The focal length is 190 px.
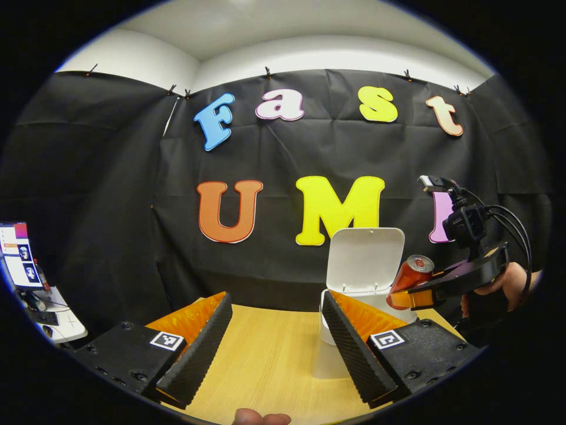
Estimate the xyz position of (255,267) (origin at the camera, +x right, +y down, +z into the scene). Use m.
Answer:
(-0.111, 0.252, 0.732)

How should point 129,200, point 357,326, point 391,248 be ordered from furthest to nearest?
point 129,200 → point 391,248 → point 357,326

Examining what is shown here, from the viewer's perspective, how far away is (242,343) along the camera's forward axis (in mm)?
490

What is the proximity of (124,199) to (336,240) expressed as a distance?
0.84 metres

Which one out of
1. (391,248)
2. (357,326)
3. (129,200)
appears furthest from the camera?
(129,200)

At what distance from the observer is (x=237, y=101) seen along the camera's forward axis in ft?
2.42

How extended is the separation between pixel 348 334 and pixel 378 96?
0.98 m

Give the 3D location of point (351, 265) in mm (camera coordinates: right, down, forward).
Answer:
(156, 138, 395)

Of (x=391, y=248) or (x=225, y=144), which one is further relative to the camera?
(x=225, y=144)

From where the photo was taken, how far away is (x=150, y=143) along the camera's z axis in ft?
2.29

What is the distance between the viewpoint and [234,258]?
2.444 ft

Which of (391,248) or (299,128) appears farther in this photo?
(299,128)

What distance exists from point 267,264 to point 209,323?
0.66m

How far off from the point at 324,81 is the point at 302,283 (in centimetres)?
101.5

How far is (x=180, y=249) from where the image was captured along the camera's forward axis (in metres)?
0.76

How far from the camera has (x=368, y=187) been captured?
65.4 cm

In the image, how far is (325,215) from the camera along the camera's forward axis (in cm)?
69.1

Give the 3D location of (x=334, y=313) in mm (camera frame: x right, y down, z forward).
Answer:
(35, 77, 106)

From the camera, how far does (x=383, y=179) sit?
0.64 meters

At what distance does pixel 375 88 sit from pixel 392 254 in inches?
33.44

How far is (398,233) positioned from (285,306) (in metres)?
0.59

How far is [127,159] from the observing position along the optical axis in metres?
0.60

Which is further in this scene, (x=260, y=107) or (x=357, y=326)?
(x=260, y=107)
